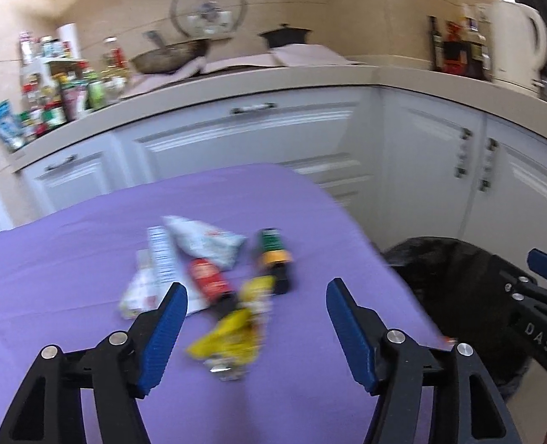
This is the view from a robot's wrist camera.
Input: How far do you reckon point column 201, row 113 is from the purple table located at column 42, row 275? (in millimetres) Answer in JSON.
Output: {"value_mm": 543}
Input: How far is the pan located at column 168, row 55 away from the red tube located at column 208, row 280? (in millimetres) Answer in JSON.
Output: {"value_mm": 792}
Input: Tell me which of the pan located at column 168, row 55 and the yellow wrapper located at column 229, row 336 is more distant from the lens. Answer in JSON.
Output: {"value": "pan"}
